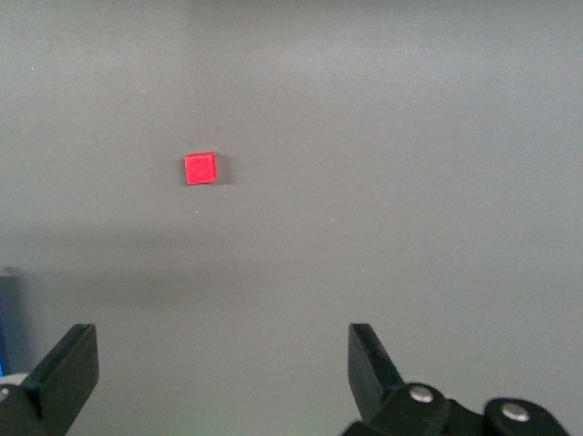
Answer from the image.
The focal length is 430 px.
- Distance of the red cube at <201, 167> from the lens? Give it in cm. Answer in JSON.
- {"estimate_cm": 55.7}
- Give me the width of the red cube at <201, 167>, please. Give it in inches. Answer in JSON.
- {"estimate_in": 1.5}
